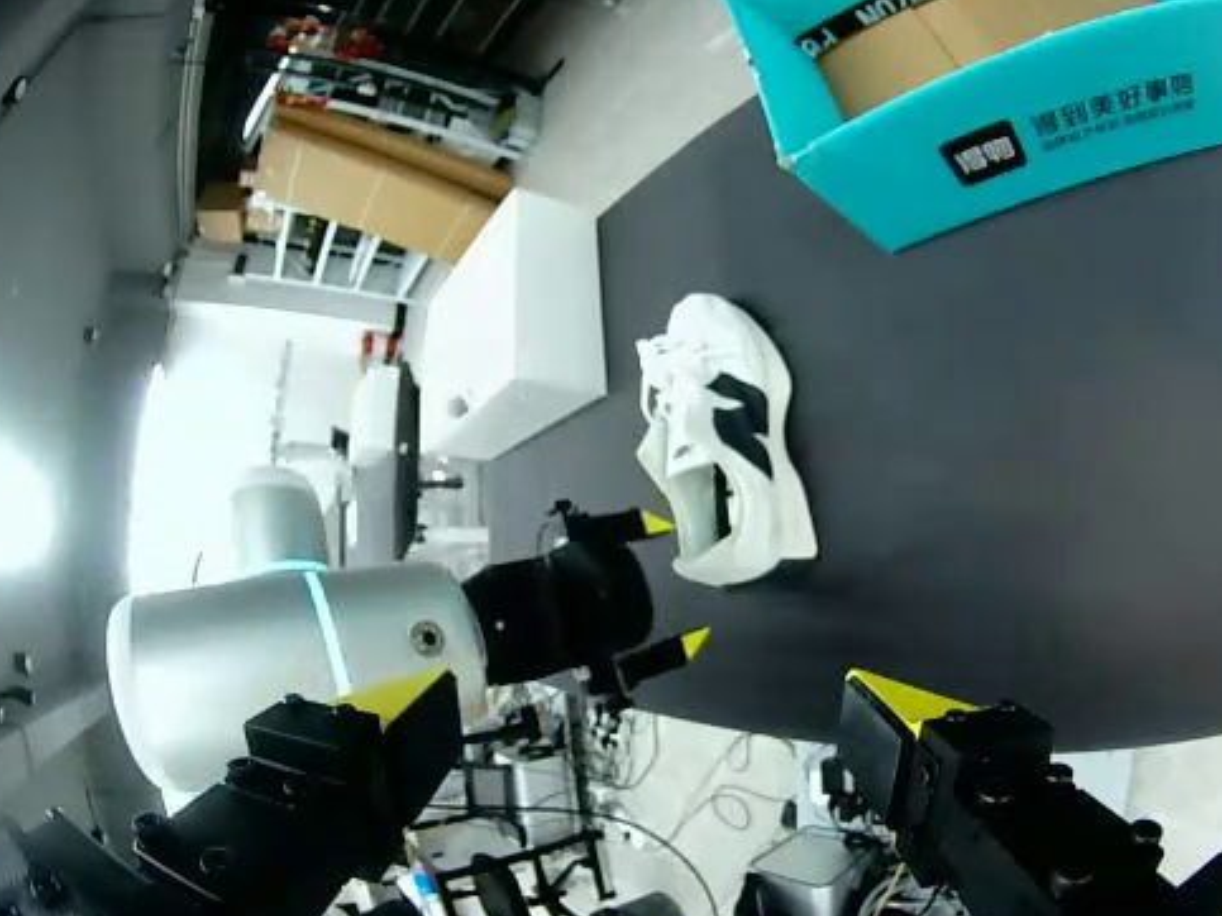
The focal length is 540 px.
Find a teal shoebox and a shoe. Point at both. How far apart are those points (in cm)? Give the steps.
Teal shoebox: pixel (889, 158), depth ≈ 27.9 cm
Shoe: pixel (714, 380), depth ≈ 46.1 cm
Difference across the image ≈ 16.0 cm
Depth difference = 46.1 − 27.9 = 18.2 cm
Total distance = √(difference across the image² + depth difference²) = √(16.0² + 18.2²) = 24.2 cm
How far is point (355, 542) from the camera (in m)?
2.164
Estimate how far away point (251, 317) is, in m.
3.907
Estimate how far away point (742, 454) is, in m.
0.428
